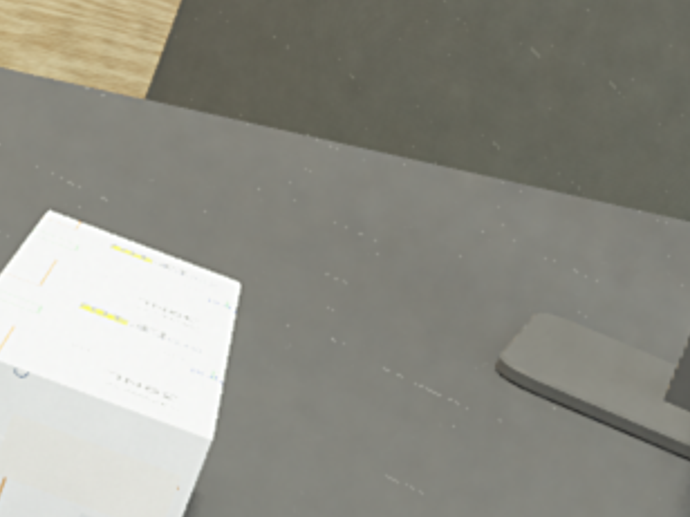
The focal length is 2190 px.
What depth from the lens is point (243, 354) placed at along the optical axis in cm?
99.1

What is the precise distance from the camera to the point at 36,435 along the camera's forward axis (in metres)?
0.56

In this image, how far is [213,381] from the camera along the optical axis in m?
0.62

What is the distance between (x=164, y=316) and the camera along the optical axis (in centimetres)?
67.3

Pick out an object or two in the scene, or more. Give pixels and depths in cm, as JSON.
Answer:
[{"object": "box", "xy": [61, 448], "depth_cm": 56.5}]

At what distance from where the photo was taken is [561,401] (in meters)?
1.15

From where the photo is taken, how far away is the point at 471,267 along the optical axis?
4.869 ft
